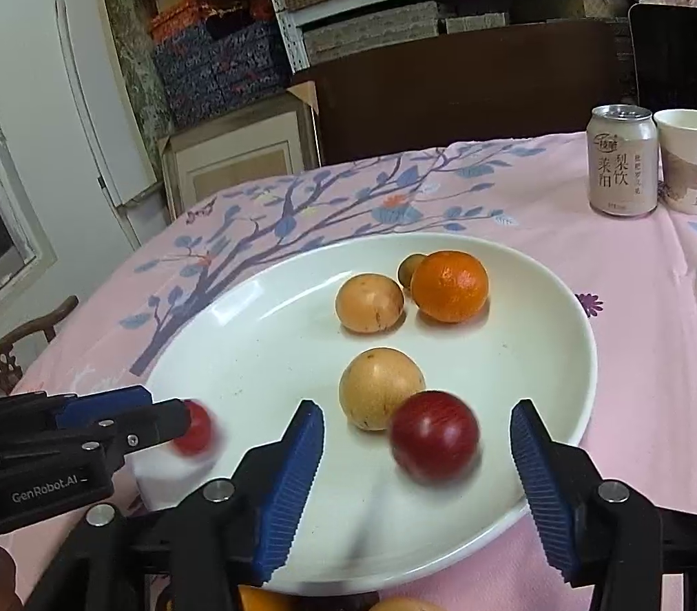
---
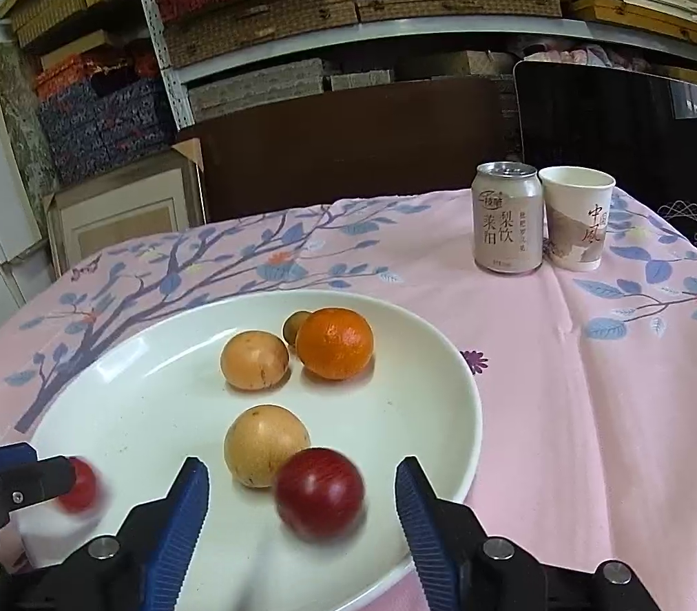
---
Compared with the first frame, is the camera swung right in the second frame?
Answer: yes
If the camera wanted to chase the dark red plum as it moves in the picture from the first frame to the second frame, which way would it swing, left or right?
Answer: left
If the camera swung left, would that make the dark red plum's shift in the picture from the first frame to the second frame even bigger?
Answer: no
